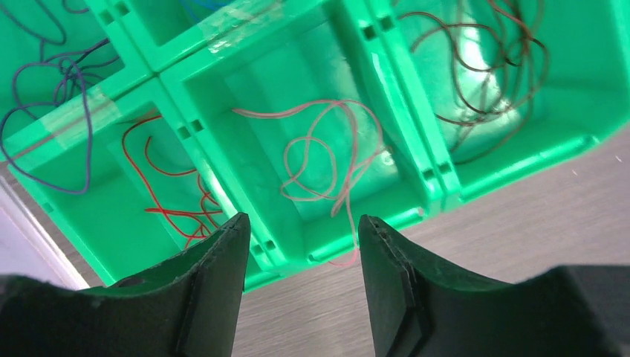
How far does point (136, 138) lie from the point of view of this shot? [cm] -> 27.2 centimetres
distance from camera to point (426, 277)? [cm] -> 7.1 centimetres
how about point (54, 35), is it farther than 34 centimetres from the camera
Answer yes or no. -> no
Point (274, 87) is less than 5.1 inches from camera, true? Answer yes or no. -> no
